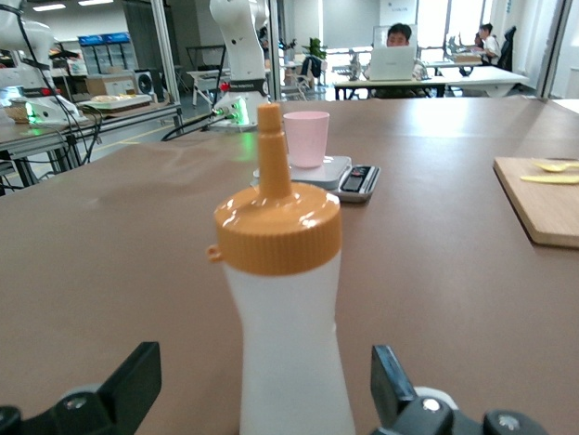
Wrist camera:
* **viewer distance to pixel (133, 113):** 69 inches
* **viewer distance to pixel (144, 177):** 29 inches
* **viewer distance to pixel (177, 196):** 24 inches
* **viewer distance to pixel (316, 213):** 5 inches
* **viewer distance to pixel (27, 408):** 10 inches
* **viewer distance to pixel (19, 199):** 26 inches
